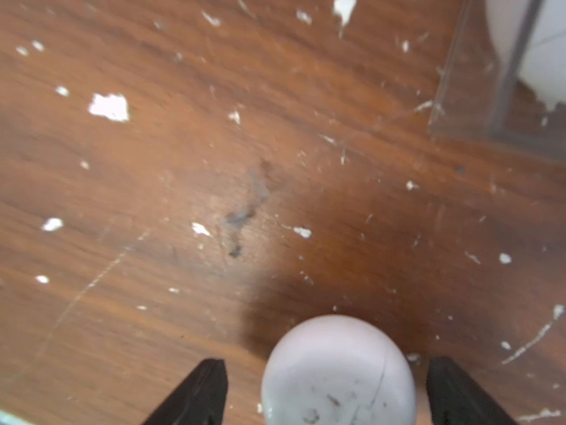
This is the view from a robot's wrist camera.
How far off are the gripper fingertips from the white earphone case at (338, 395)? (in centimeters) 1.2 centimeters.
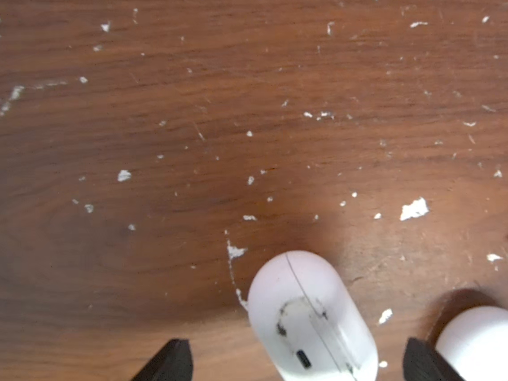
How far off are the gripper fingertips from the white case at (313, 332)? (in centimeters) 1.4 centimeters.
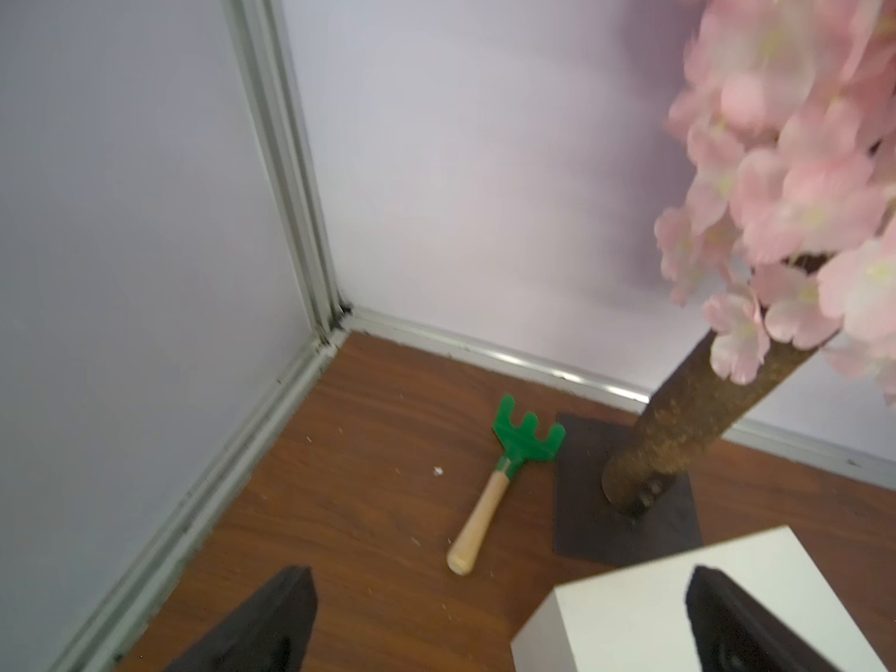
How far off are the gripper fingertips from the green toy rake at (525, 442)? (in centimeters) 31.4 centimeters.
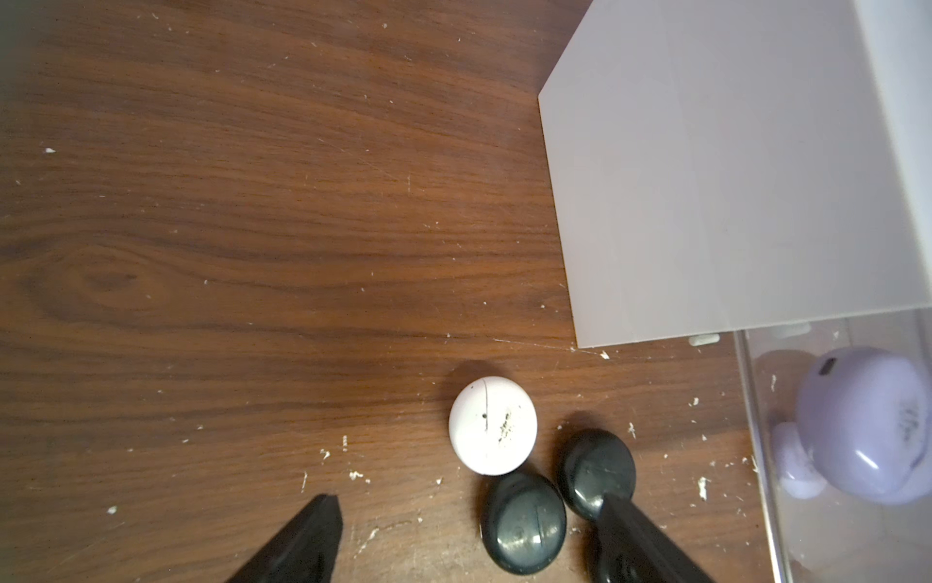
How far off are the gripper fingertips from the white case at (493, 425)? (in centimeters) 7.8 centimeters.
